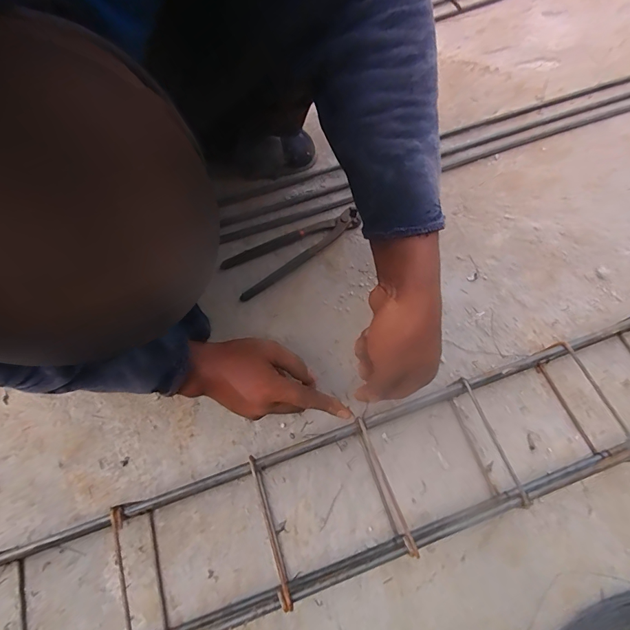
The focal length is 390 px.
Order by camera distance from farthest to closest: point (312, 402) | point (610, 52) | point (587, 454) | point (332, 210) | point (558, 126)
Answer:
point (610, 52)
point (558, 126)
point (332, 210)
point (587, 454)
point (312, 402)

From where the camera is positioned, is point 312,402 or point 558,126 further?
point 558,126

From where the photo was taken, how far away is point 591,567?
425 millimetres

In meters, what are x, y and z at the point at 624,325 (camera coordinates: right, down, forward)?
(0.373, 0.013, 0.467)

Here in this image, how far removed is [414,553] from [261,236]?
1.520 feet

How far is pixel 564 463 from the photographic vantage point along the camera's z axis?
0.471 m

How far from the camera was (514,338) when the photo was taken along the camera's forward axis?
53.3cm

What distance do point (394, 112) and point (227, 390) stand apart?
31.6 cm

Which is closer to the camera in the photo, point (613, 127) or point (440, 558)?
point (440, 558)

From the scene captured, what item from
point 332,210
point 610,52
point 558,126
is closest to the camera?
point 332,210

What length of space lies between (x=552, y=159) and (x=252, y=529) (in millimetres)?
741

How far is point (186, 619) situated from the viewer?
41.7 cm

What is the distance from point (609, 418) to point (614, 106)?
1.899 ft

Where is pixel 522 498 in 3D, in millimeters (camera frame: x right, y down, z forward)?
(215, 190, 401)

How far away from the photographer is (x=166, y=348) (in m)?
0.411

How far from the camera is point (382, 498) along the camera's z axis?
1.514 ft

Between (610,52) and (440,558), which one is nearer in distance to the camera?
(440,558)

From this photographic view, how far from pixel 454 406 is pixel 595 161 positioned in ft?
1.665

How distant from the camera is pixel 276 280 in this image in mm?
580

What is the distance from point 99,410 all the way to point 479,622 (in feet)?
1.665

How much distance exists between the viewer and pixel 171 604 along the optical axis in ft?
1.388

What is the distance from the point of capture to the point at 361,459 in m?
0.479

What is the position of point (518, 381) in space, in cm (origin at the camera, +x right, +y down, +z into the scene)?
(26.9, 8.8, 51.0)
